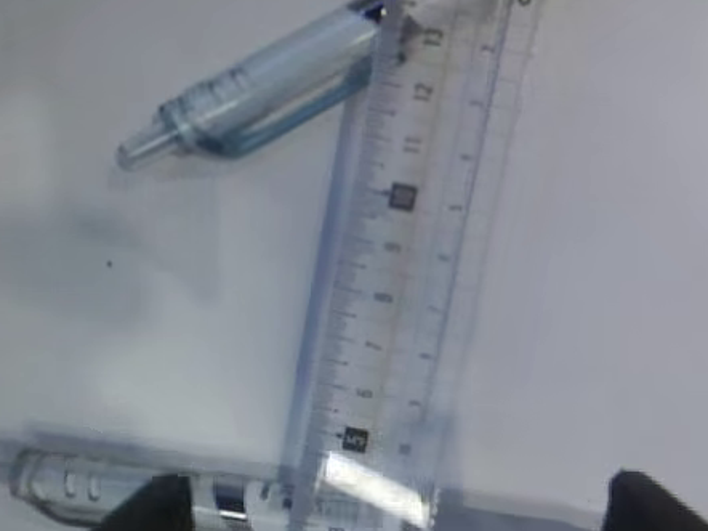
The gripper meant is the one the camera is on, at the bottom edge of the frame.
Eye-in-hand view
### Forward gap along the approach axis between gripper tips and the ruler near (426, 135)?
Approximately 55 mm.

